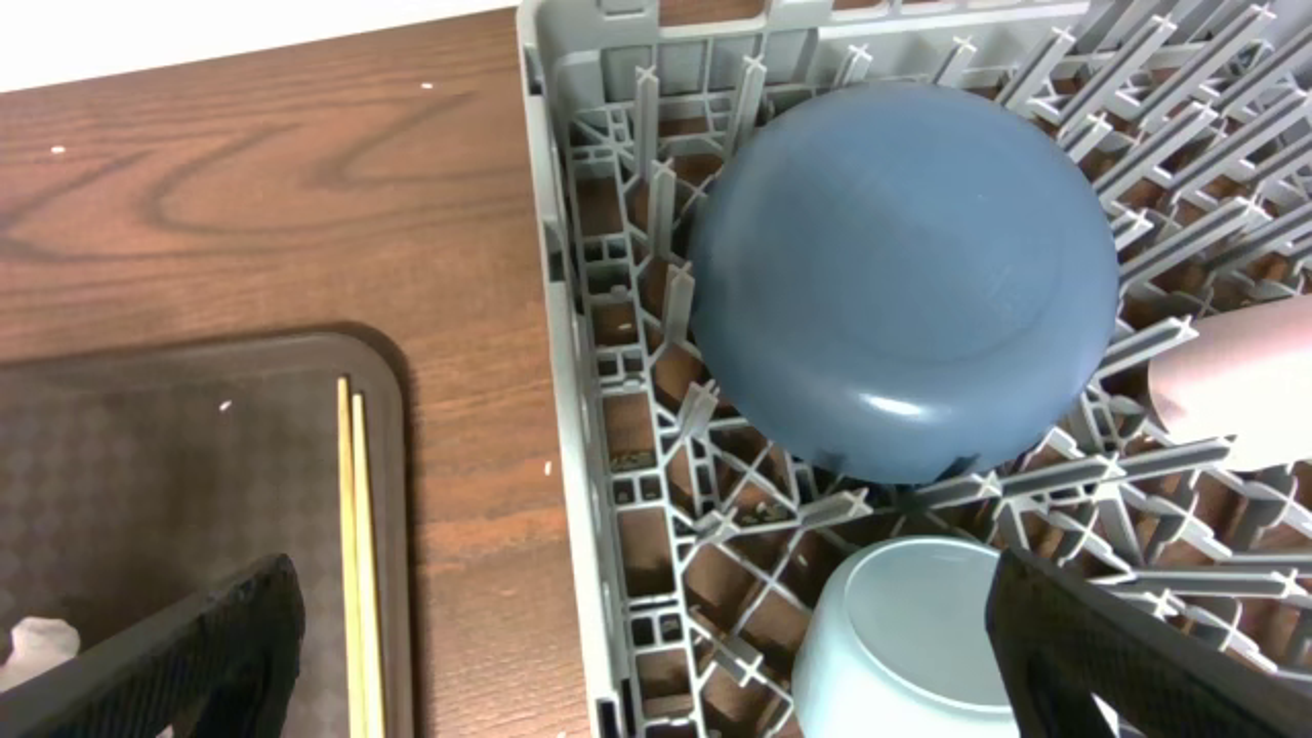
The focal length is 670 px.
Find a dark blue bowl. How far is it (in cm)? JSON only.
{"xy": [905, 253], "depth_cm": 28.1}
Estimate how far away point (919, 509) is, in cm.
33.3
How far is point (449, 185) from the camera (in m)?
0.404
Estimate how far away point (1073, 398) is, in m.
0.282
